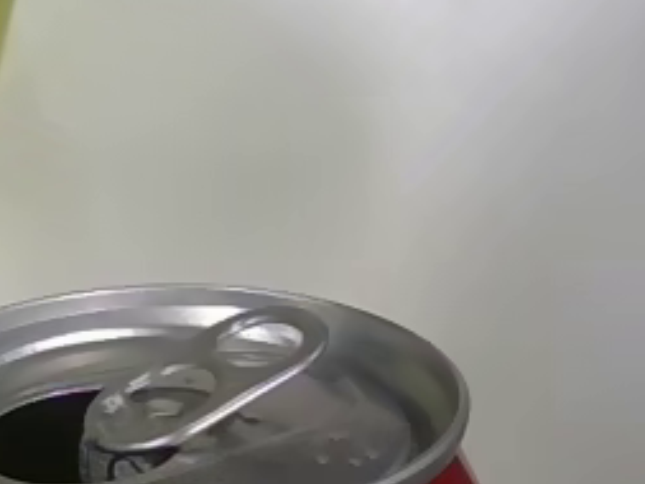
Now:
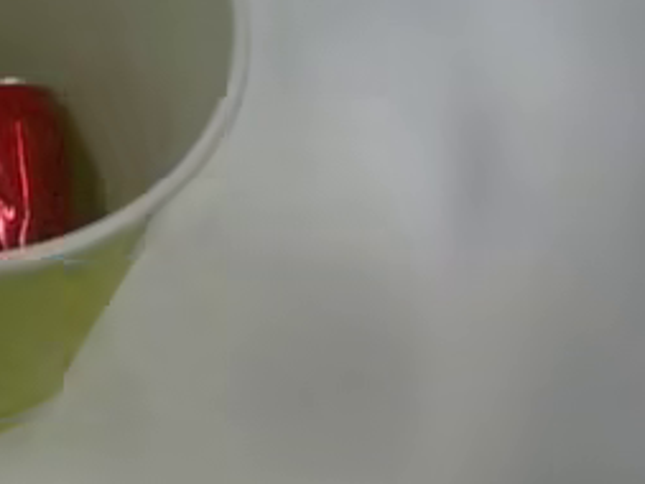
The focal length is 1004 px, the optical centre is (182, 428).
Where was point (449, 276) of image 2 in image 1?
[429, 33]
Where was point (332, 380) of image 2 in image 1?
[276, 140]
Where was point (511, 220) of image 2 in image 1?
out of view
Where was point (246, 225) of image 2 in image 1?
out of view
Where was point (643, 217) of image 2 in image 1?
out of view
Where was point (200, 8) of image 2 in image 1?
out of view
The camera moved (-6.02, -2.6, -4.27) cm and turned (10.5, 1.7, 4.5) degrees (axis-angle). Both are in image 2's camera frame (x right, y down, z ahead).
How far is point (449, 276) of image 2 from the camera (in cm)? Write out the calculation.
In image 1: (429, 33)
Lens distortion: small
Without the rotation = (429, 33) rotated by (-10.5, -1.7, -4.5) degrees = (362, 219)
Disparity in x = 362 - 449 = -87 px
Pixels from centre = 362 - 182 = 180 px
Depth = (focal length × move right - pixels from centre × move ahead) / disparity = (1004 × (-6.02) - 180 × (-4.27)) / (-87) = (-6044.08 - (-768.6)) / (-87) = -5275.48 / (-87) = 60.6 cm
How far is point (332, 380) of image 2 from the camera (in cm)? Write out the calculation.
In image 1: (276, 140)
Lens distortion: small
Without the rotation = (276, 140) rotated by (-10.5, -1.7, -4.5) degrees = (228, 326)
Disparity in x = 228 - 332 = -104 px
Pixels from centre = 228 - 182 = 46 px
Depth = (focal length × move right - pixels from centre × move ahead) / disparity = (1004 × (-6.02) - 46 × (-4.27)) / (-104) = (-6044.08 - (-196.42)) / (-104) = -5847.66 / (-104) = 56.2 cm
